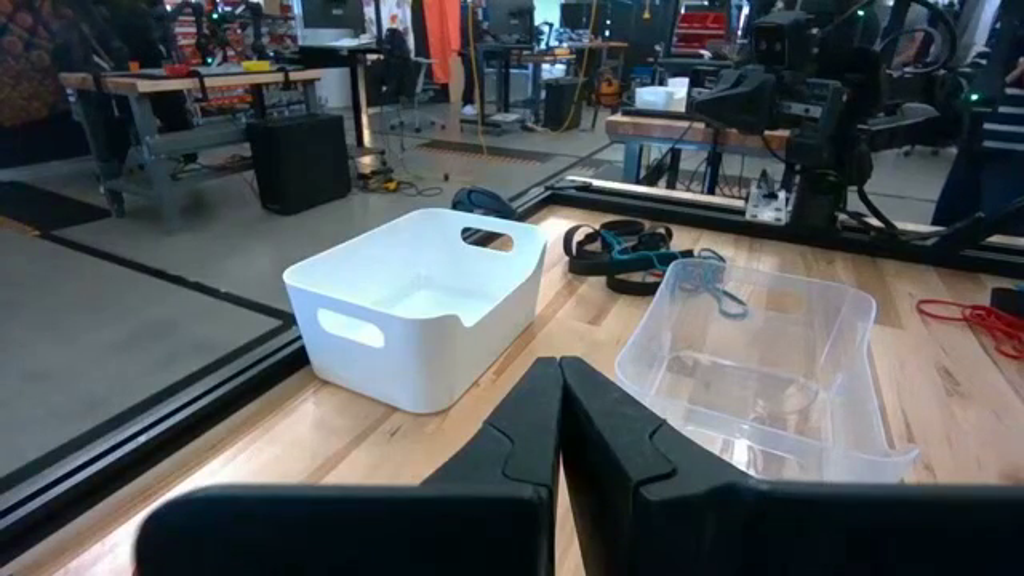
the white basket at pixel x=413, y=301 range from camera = 0.49 m
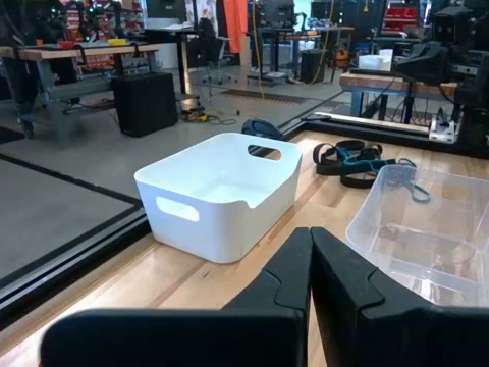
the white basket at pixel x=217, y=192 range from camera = 0.49 m
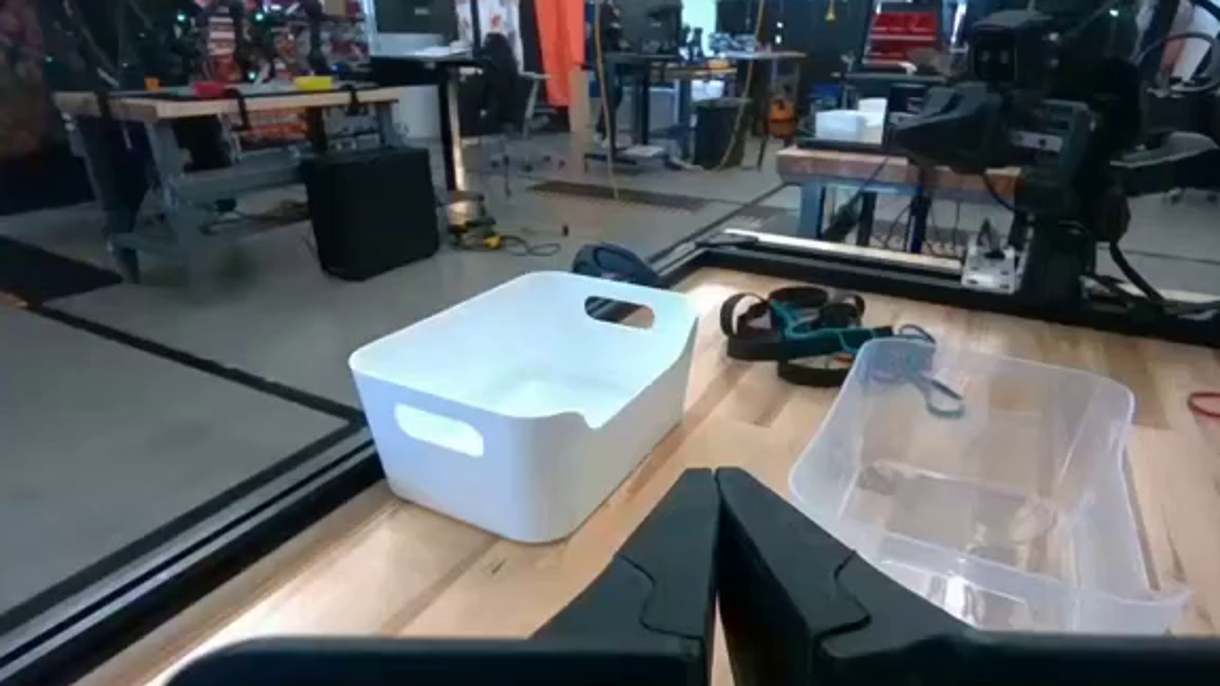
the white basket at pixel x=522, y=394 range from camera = 0.49 m
